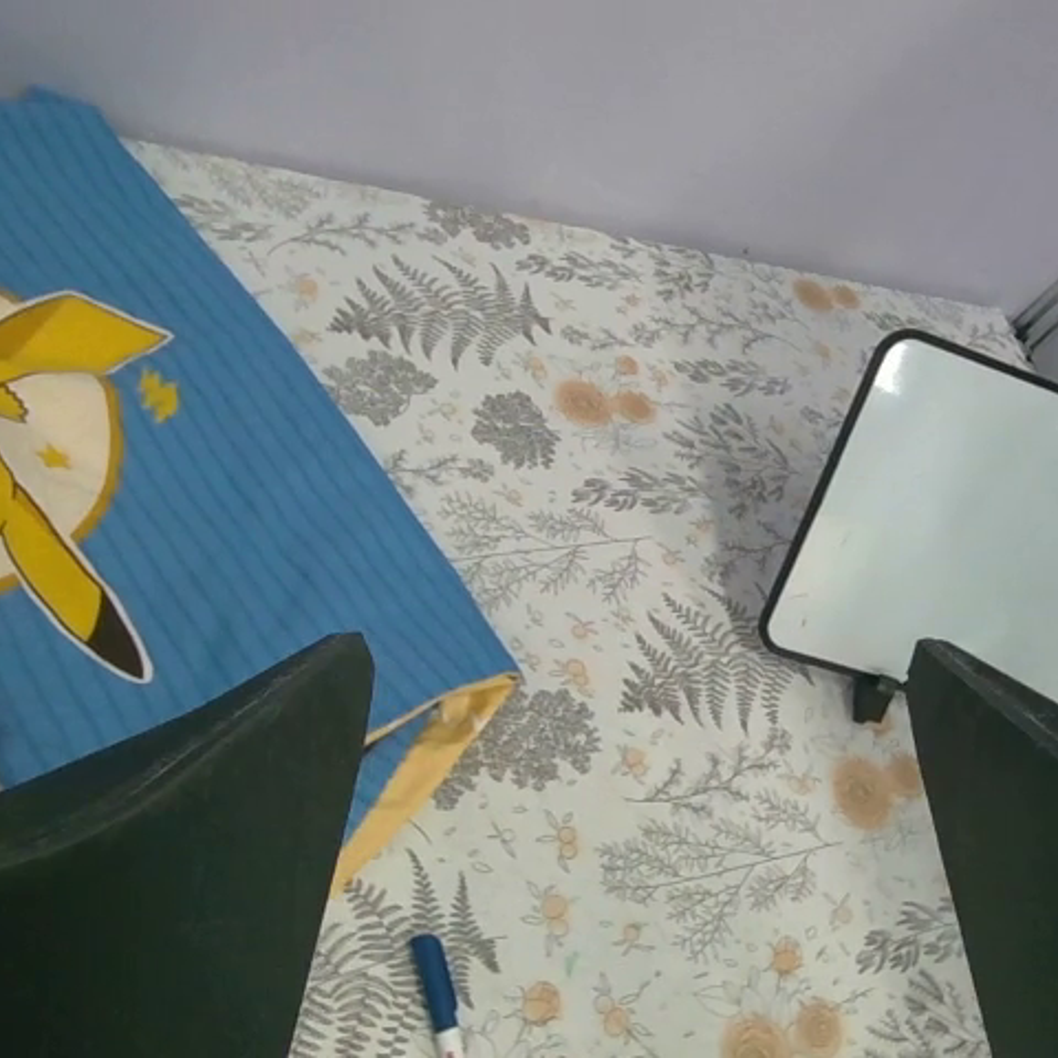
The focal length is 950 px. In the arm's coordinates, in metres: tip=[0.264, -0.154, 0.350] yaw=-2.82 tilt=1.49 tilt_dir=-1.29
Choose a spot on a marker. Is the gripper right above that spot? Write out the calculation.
Marker: at (428, 953)
Where the gripper would land: (328, 997)
Offset right in the picture ≈ 0.040 m
Offset up in the picture ≈ 0.021 m
Picture right, in the arm's axes = (cos(yaw), sin(yaw)) = (cos(-2.82), sin(-2.82)) = (-0.949, -0.316)
Picture up, in the arm's axes = (-sin(yaw), cos(yaw)) = (0.316, -0.949)
Move = offset right · picture right + offset up · picture up = 0.040 · (-0.949, -0.316) + 0.021 · (0.316, -0.949) = (-0.031, -0.033) m
New position = tip + move = (0.264, -0.154) + (-0.031, -0.033) = (0.233, -0.187) m
Distance to move = √((-0.031)² + (-0.033)²) = 0.045 m
Lined up (within 0.02 m)? 0.045 ≥ 0.02, so no
